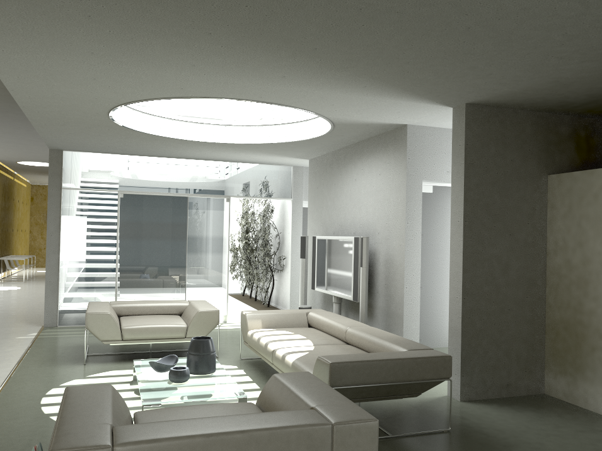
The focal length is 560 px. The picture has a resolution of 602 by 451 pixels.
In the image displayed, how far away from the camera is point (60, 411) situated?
2.73m

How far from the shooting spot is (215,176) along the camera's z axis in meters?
9.37

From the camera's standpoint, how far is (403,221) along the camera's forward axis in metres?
6.07

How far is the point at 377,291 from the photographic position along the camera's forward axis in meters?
6.60

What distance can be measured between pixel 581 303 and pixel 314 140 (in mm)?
3698

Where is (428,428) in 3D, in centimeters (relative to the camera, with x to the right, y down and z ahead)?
(98, 156, 427)

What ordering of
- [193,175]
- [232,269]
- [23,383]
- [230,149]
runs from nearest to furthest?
[23,383] → [230,149] → [193,175] → [232,269]

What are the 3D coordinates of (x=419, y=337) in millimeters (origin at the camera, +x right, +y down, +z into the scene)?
(1332, 1265, 6263)

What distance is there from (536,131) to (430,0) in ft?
9.50

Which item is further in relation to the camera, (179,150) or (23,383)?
(179,150)

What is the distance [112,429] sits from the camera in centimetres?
257

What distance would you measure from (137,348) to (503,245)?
15.1 ft

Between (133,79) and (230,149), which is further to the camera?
(230,149)

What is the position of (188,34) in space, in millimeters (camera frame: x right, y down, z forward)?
(-705, -1195, 3506)

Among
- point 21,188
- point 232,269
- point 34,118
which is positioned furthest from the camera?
point 21,188

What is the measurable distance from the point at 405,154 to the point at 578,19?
9.88ft

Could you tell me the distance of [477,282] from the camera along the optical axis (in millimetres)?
5088

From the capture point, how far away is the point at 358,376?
3.98 meters

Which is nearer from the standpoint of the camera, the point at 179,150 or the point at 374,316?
the point at 374,316

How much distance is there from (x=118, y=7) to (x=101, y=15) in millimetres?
186

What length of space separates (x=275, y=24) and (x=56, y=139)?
211 inches

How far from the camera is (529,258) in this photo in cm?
528

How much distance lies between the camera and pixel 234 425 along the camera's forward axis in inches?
100
